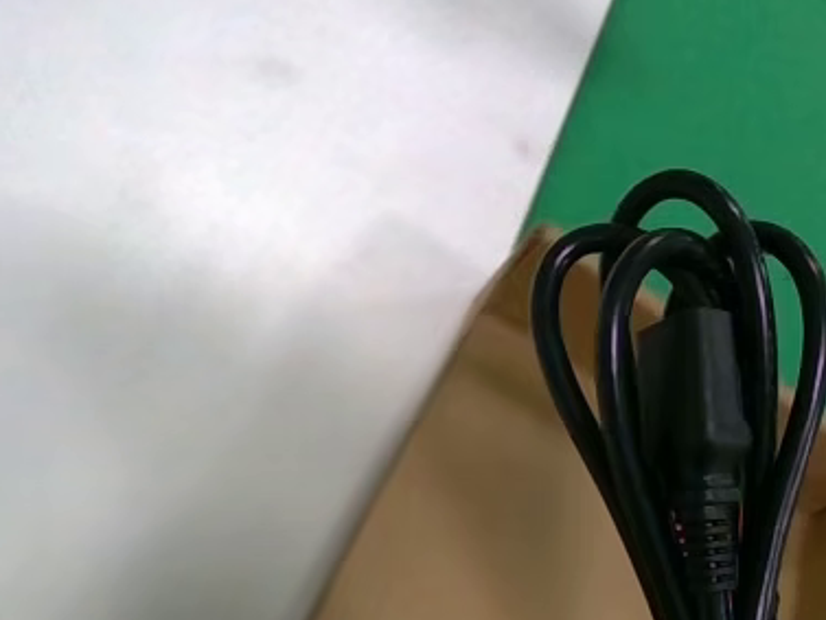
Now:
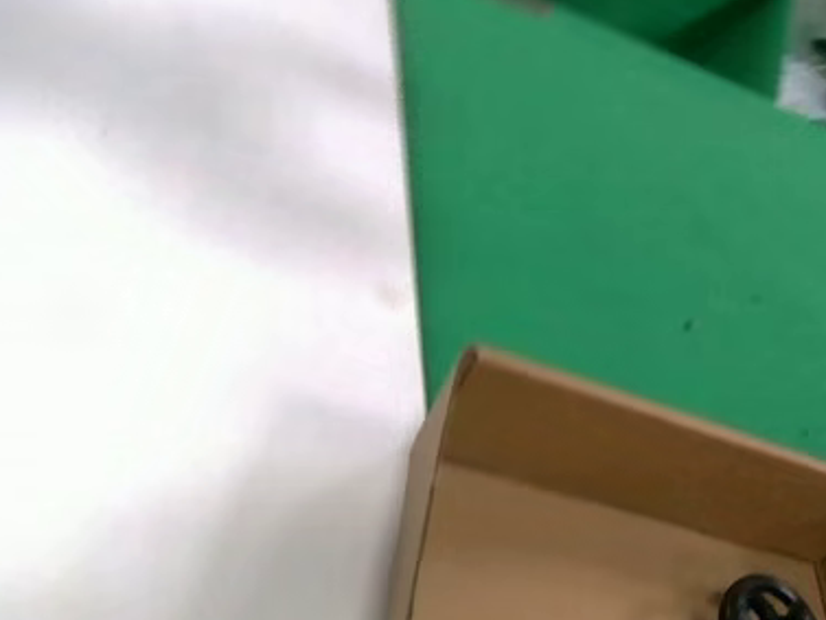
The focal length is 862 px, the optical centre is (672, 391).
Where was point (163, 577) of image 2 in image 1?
[251, 283]
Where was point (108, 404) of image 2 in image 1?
[266, 144]
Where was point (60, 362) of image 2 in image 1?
[245, 101]
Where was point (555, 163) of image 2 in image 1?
[733, 93]
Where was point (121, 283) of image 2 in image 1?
[315, 59]
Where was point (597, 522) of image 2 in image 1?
hidden
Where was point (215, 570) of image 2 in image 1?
[291, 296]
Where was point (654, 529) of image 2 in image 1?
hidden
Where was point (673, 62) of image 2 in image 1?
out of view
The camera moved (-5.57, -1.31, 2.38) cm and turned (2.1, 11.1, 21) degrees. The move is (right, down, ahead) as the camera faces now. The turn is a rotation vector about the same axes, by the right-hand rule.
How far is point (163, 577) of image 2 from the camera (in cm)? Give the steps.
Match in image 1: (251, 283)
Lens distortion: small
With the camera's turn undone = (251, 283) rotated by (-2.1, -11.1, -21) degrees = (16, 513)
Disparity in x = 16 - 163 = -147 px
Pixels from centre = 16 - 672 = -656 px
Depth = (focal length * move right - pixels from centre * move ahead) / disparity = (862 * (-5.57) - (-656) * 2.38) / (-147) = (-4801.34 - (-1561.28)) / (-147) = -3240.06 / (-147) = 22.0 cm
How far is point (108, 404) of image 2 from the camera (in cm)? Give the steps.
Match in image 1: (266, 144)
Lens distortion: too large to triangulate
Depth by eye ~ 24.4 cm
